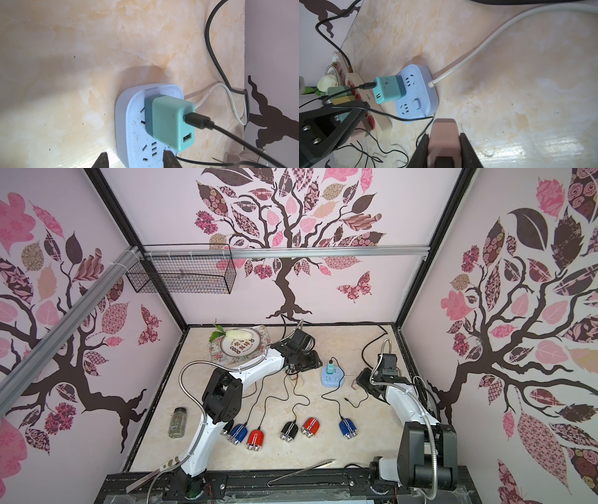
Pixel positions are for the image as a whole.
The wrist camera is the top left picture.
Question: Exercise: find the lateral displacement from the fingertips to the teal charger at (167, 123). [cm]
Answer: Right 3.1 cm.

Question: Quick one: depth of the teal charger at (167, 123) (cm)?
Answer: 12.6 cm.

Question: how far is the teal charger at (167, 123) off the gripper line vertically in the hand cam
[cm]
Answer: Up 0.1 cm.

